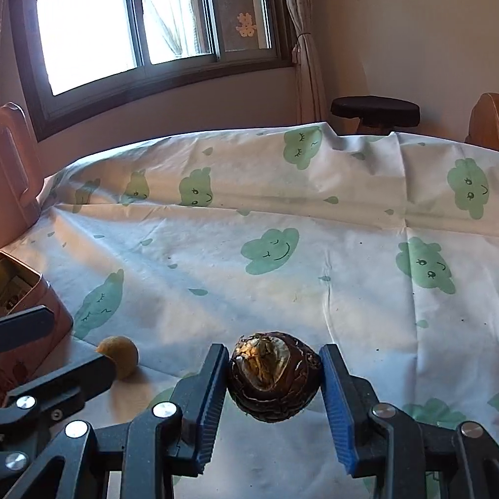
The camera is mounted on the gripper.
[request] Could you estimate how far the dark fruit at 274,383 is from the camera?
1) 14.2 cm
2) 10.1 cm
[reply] 2) 10.1 cm
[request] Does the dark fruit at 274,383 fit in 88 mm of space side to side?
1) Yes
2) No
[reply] 1) Yes
